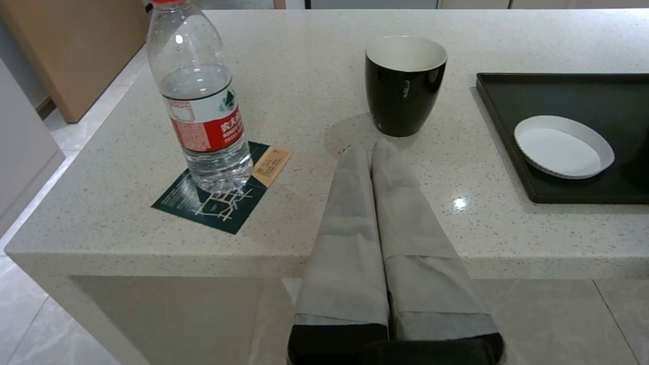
Estimate the real-world distance between the spot at pixel (326, 98) and the spot at pixel (634, 107).
About 16.2 in, straight-line.
Which is farther out, the spot at pixel (517, 340) or the spot at pixel (634, 107)?
That's the spot at pixel (517, 340).
How far is it from the spot at pixel (253, 244) over to the spot at pixel (517, 340)?
About 41.5 in.
